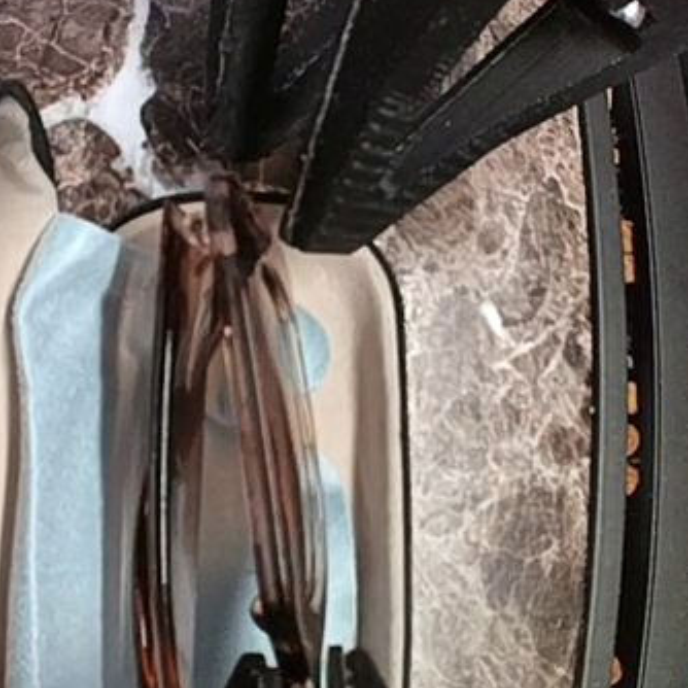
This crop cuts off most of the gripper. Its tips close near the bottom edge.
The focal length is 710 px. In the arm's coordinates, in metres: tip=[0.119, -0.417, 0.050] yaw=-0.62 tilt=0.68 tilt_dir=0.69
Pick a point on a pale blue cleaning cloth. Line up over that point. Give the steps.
Pale blue cleaning cloth: at (89, 454)
Going straight down, the gripper lands at: (306, 678)
Offset right in the image ≈ -0.032 m
Offset up in the image ≈ 0.033 m
Image right, in the arm's axes = (cos(yaw), sin(yaw)) = (cos(-0.62), sin(-0.62)) = (0.814, -0.581)
Image up, in the arm's axes = (-sin(yaw), cos(yaw)) = (0.581, 0.814)
Move = offset right × image right + offset up × image up = -0.032 × (0.814, -0.581) + 0.033 × (0.581, 0.814) = (-0.007, 0.045) m
Target = tip + move = (0.119, -0.417) + (-0.007, 0.045) = (0.112, -0.372) m
Distance to move = √((-0.007)² + 0.045²) = 0.046 m
Lined up to begin with (within 0.02 m)? 0.046 ≥ 0.02, so no
